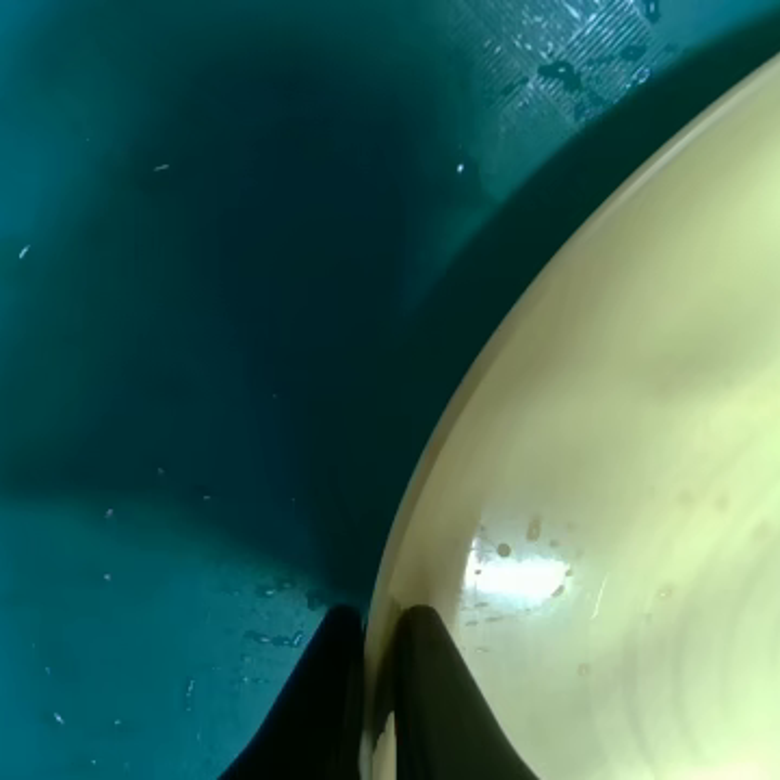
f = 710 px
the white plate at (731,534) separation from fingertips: 51 mm
